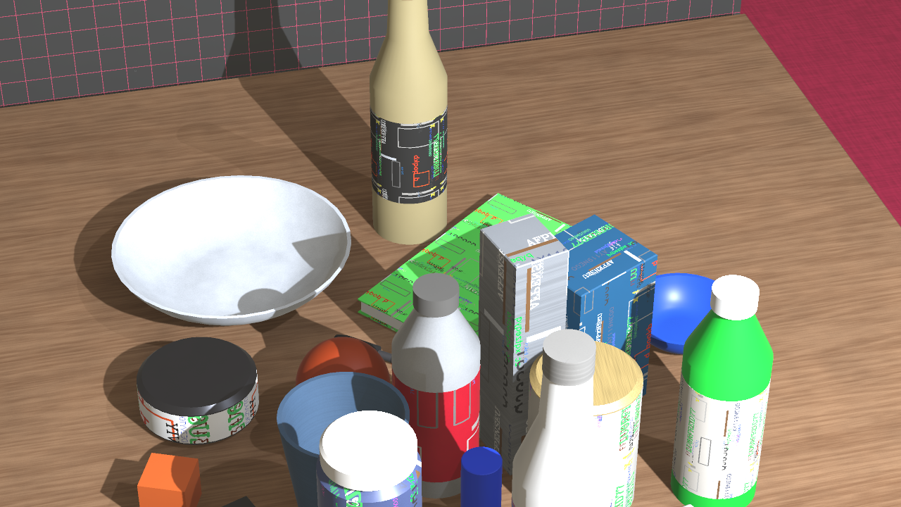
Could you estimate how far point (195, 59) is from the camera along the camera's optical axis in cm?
178.8

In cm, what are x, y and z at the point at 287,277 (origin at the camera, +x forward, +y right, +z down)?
(152.6, -12.7, 1.8)

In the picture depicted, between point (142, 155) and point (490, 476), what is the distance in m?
0.540

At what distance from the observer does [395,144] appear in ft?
4.955

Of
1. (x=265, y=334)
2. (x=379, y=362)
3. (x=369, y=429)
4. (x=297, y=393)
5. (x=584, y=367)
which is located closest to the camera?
(x=584, y=367)

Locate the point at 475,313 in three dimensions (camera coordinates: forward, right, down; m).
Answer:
(1.476, 0.019, 0.045)

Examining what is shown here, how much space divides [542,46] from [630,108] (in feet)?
0.417

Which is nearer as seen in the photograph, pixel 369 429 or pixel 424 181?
pixel 369 429

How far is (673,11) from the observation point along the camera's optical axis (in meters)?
1.885

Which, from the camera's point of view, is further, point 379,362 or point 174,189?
point 174,189

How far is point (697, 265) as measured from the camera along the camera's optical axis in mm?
1547

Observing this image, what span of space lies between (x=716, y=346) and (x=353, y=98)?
0.585m

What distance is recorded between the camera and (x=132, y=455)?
1.370 metres

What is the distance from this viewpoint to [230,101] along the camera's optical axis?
1.735m

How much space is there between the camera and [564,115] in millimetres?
1719

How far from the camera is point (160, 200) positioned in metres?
1.554

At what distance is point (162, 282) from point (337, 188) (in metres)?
0.187
